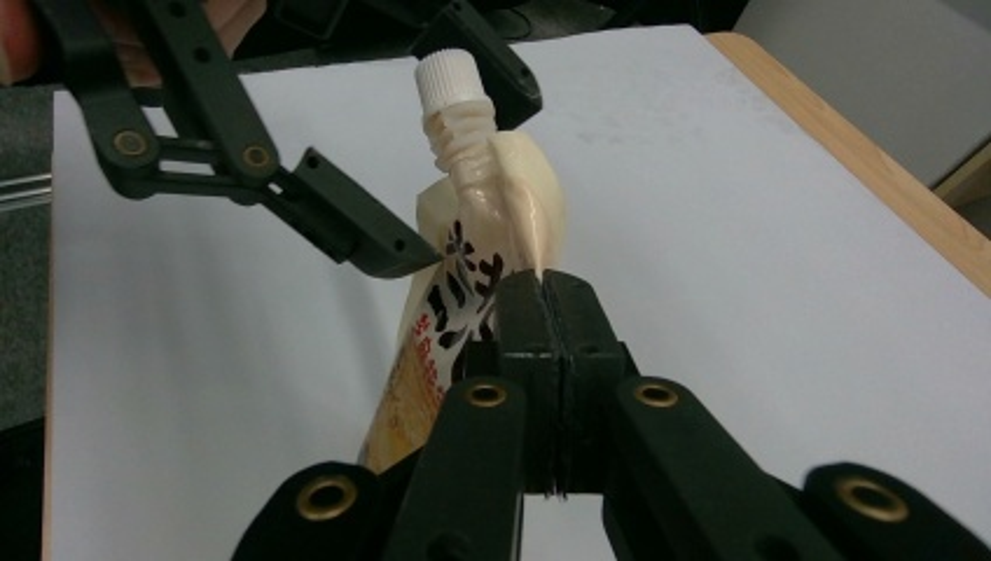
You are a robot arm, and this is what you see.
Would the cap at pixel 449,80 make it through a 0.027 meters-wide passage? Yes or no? yes
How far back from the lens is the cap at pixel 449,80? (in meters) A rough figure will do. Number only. 0.10
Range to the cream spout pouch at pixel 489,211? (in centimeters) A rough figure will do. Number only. 10
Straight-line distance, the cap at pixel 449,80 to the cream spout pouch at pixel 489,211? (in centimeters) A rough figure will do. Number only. 3
